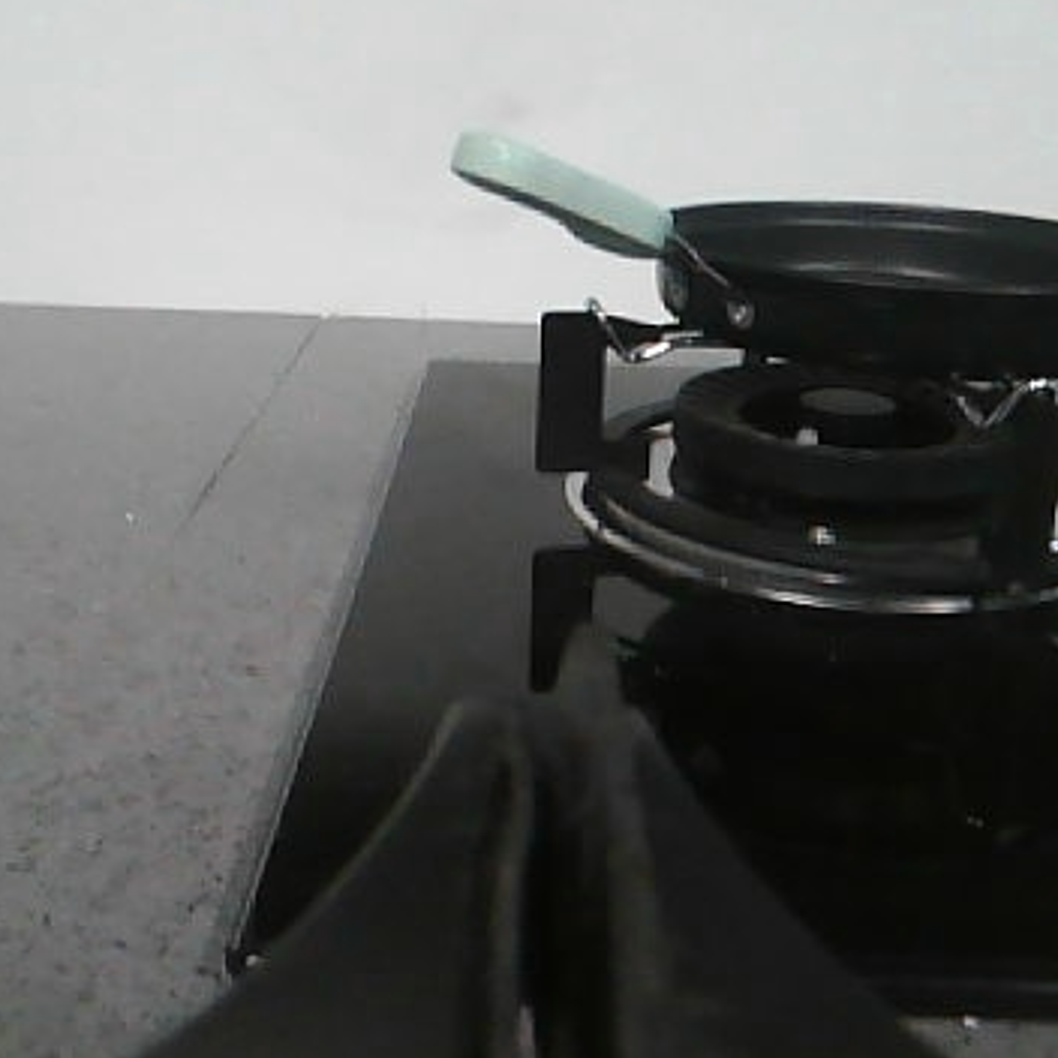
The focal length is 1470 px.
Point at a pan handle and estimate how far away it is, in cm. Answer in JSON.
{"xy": [602, 211], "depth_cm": 38.5}
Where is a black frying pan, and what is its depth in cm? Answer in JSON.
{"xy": [782, 284], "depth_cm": 39.0}
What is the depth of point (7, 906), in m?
0.272
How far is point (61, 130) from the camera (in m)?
0.701
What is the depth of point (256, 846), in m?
0.293
